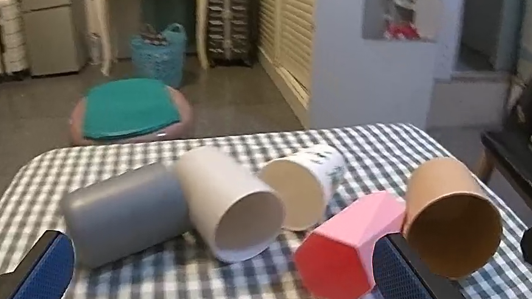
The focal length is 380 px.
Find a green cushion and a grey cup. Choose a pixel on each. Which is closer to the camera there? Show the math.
Green cushion: at (132, 106), depth ≈ 76.0 cm
Grey cup: at (119, 217), depth ≈ 29.1 cm
Compare the depths: 29.1 < 76.0
Closer: grey cup
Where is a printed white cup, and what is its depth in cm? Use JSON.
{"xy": [304, 178], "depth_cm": 32.3}
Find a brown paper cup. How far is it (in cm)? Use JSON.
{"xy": [453, 225], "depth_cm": 30.5}
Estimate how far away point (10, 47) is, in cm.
245.1
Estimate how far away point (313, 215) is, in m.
0.324
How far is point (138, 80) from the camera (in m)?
0.901
